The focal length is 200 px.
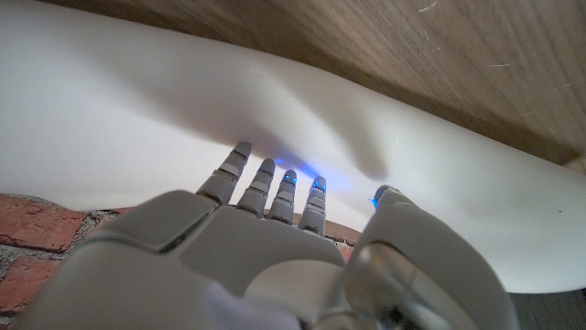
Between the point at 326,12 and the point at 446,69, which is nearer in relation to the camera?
the point at 326,12

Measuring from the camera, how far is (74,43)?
0.124m

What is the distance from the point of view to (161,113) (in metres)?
0.147

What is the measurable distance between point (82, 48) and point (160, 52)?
0.047 meters

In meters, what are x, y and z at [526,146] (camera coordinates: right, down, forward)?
(0.234, -0.024, 0.206)

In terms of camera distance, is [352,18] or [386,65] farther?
[386,65]

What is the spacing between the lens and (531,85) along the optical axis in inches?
5.99

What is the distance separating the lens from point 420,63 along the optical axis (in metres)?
0.147

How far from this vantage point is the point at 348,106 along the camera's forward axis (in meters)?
0.147

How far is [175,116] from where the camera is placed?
5.85 inches

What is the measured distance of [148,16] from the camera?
0.136 metres

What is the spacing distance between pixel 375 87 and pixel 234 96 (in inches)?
4.29

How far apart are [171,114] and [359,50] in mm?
141

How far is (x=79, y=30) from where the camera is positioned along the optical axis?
0.123m

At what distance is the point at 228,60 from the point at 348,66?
84 millimetres

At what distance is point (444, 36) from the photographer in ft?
0.430

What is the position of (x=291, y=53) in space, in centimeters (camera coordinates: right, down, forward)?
(-0.3, -7.8, 14.4)

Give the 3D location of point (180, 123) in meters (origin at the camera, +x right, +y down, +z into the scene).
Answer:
(-0.086, -0.033, 0.151)

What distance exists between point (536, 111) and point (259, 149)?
0.233 meters

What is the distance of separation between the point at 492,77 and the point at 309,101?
0.137 m

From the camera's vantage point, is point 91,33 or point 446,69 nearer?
point 91,33
